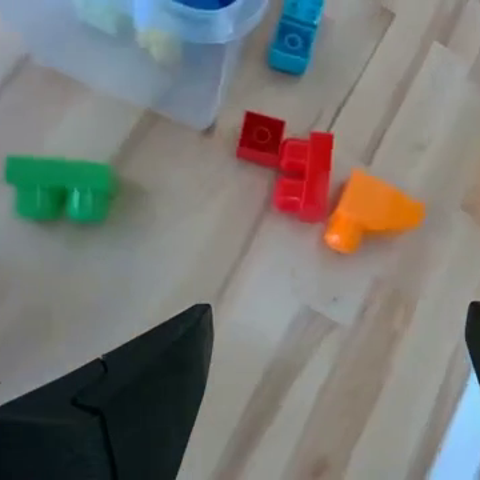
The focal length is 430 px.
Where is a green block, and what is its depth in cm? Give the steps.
Location: (60, 187)
Edge pixels: (58, 219), (61, 159)
Size in the image = sqrt((61 - 58)^2 + (219 - 159)^2) = 60 px
Real size ≈ 4.2 cm
Depth = focal length * real size / size in the image = 430 * 4.2 / 60 = 30.1 cm
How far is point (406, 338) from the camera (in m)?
0.342
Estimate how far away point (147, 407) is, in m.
0.072
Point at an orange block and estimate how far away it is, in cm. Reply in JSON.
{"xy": [367, 212], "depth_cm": 32.3}
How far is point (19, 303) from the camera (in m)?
0.285
